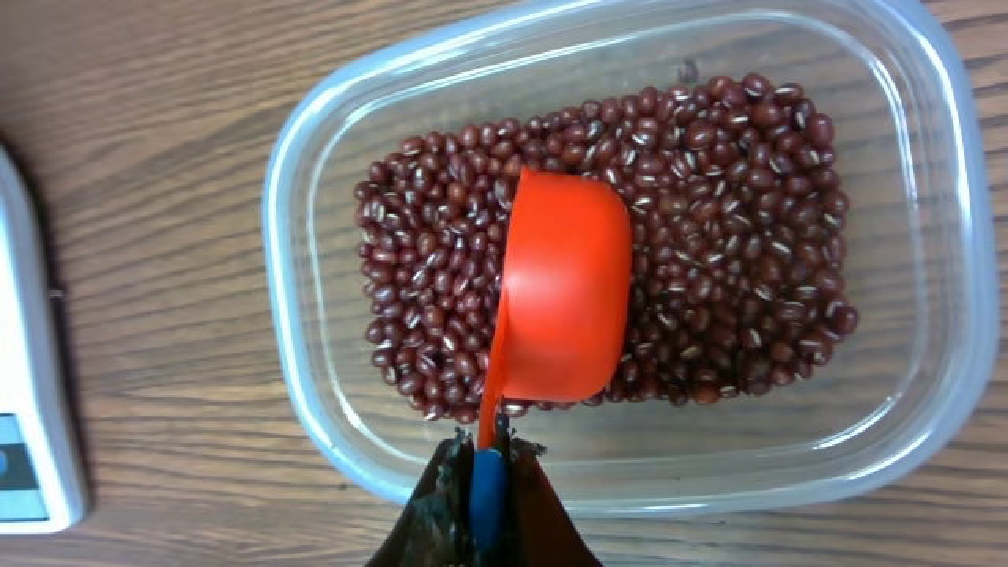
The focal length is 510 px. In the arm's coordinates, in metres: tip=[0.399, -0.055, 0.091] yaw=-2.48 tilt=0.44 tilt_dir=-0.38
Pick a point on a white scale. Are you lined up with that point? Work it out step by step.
White scale: at (43, 498)
Going straight down, the gripper lands at: (561, 361)
Error right in the picture ≈ -0.242 m
Error up in the picture ≈ -0.076 m
Picture right, in the arm's axes = (cos(yaw), sin(yaw)) = (cos(-2.48), sin(-2.48)) = (-0.789, -0.614)
Picture up, in the arm's axes = (-sin(yaw), cos(yaw)) = (0.614, -0.789)
Move = error right · picture right + error up · picture up = -0.242 · (-0.789, -0.614) + (-0.076) · (0.614, -0.789) = (0.144, 0.209) m
New position = tip + move = (0.399, -0.055) + (0.144, 0.209) = (0.543, 0.154) m
Distance to move = √(0.144² + 0.209²) = 0.254 m
Lined up (within 0.02 m)? 0.254 ≥ 0.02, so no
